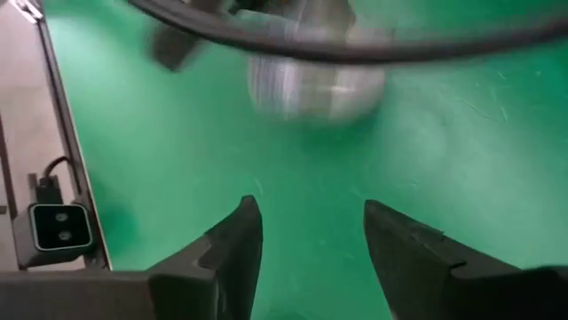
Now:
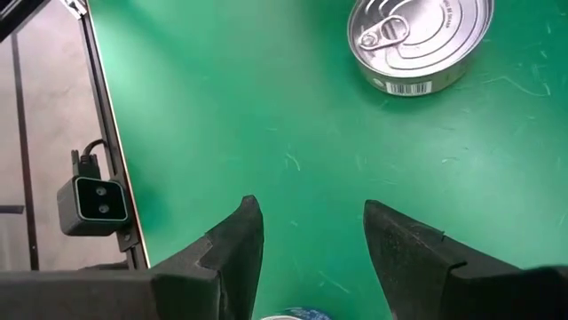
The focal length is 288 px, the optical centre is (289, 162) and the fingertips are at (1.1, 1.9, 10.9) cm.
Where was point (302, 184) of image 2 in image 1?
[266, 208]
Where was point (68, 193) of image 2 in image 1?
[24, 223]
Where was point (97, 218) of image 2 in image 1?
[56, 247]
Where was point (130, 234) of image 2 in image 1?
[96, 257]
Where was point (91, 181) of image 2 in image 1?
[50, 208]
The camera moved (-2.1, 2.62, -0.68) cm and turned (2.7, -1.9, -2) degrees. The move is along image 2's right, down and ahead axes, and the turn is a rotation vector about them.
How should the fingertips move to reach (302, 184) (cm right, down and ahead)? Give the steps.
In image 1: (266, 208)
Lens distortion: small
With the camera's turn undone = (266, 208) rotated by (-2.7, 1.9, 2) degrees = (274, 221)
Parallax in y = 221 - 184 = 37 px
Pixels from centre = 221 - 162 = 59 px
Depth = (focal length * move down - pixels from centre * move ahead) / parallax = (288 * 2.62 - 59 * (-0.68)) / 37 = (754.56 - (-40.12)) / 37 = 794.68 / 37 = 21.5 cm
Right of the camera = (x - centre x) * depth / focal length = (302 - 289) * 21.5 / 288 = 1.0 cm
Down from the camera = (y - centre y) * depth / focal length = (184 - 162) * 21.5 / 288 = 1.6 cm
From the fingertips = (right, down, depth) - fingertips = (1.0, 1.6, 21.5) - (1.1, 1.9, 10.9) = (-0.1, -0.3, 10.6) cm
Between the fingers? no
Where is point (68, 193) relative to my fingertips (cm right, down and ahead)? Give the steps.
In image 1: (24, 223)
Lens distortion: small
With the camera's turn undone = (24, 223) rotated by (-2.7, 1.9, 2) degrees = (36, 226)
Parallax in y = 226 - 193 = 33 px
Pixels from centre = 226 - 162 = 64 px
Depth = (focal length * move down - pixels from centre * move ahead) / parallax = (288 * 2.62 - 64 * (-0.68)) / 33 = (754.56 - (-43.52)) / 33 = 798.08 / 33 = 24.2 cm
Right of the camera: about -18.9 cm
Down from the camera: about 2.6 cm
From the fingertips = (right, down, depth) - fingertips = (-18.9, 2.6, 24.2) - (1.1, 1.9, 10.9) = (-20.0, 0.7, 13.3) cm
Between the fingers? no
